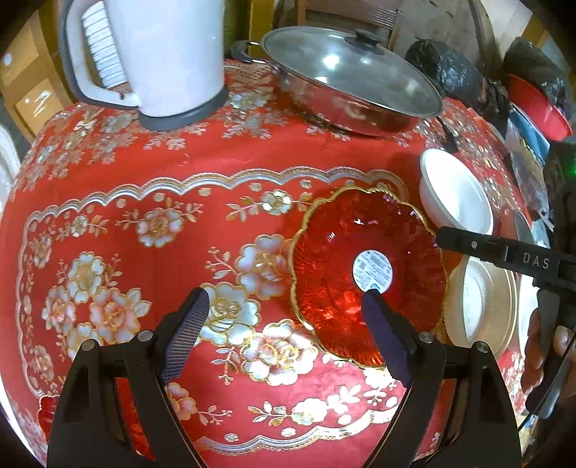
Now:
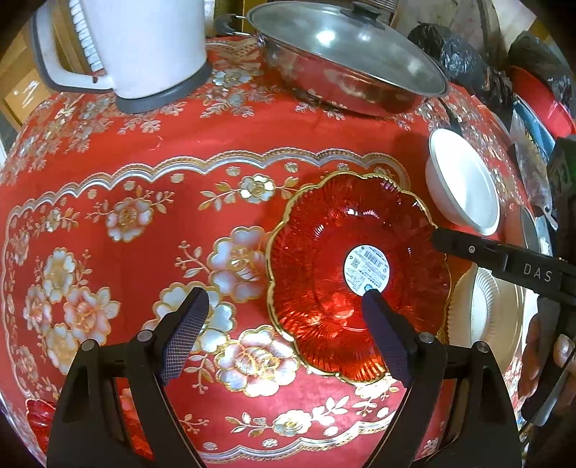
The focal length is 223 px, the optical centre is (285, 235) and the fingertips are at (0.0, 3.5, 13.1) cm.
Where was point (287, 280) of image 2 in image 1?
[307, 280]
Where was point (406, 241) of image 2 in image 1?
[405, 246]
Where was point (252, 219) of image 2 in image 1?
[273, 228]
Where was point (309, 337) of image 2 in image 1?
[324, 328]
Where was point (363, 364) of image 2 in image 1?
[373, 352]
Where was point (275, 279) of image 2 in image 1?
[297, 278]
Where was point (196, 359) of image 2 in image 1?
[223, 351]
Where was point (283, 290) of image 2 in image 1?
[304, 288]
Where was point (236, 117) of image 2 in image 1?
[255, 138]
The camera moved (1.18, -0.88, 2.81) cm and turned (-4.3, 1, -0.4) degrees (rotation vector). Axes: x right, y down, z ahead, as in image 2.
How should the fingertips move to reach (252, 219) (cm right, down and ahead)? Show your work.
Same point in image 1: (273, 228)
Lens distortion: small
With the camera's turn undone = (273, 228) rotated by (4.3, -1, 0.4) degrees = (269, 211)
Disparity in x = 269 - 252 = 17 px
Pixels from centre = 269 - 285 = -16 px
Depth = (focal length · move right - pixels from centre · move ahead) / disparity = (223 · 1.18 - (-16) · 2.81) / 17 = (263.14 - (-44.96)) / 17 = 308.1 / 17 = 18.1 cm
Right of the camera = (x - centre x) · depth / focal length = (252 - 285) · 18.1 / 223 = -2.7 cm
Down from the camera = (y - centre y) · depth / focal length = (219 - 235) · 18.1 / 223 = -1.3 cm
From the fingertips = (right, down, depth) - fingertips = (-2.7, -1.3, 18.1) - (0.0, 3.5, 13.1) = (-2.7, -4.8, 5.0) cm
Is that point where the fingertips would close? no
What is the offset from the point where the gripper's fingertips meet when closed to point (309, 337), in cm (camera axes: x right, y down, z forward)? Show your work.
Same point in image 1: (324, 328)
Lens distortion: small
With the camera's turn undone = (324, 328) rotated by (4.3, -1, 0.4) degrees = (318, 309)
Disparity in y = 309 - 337 = -28 px
Pixels from centre = 309 - 235 = 74 px
Depth = (focal length · move down - pixels from centre · move ahead) / disparity = (223 · (-0.88) - 74 · 2.81) / (-28) = (-196.24 - 207.94) / (-28) = -404.18 / (-28) = 14.4 cm
Right of the camera ≈ 1.7 cm
Down from the camera ≈ 7.1 cm
From the fingertips = (right, down, depth) - fingertips = (1.7, 7.1, 14.4) - (0.0, 3.5, 13.1) = (1.7, 3.6, 1.3) cm
Is that point where the fingertips would close? no
